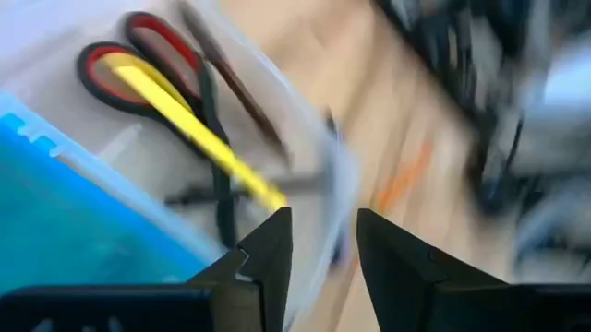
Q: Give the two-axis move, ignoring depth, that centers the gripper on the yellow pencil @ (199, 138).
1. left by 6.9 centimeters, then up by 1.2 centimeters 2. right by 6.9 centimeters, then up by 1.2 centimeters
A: 1. left by 6.9 centimeters, then up by 1.2 centimeters
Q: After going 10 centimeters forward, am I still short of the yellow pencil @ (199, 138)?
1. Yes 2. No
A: 2. No
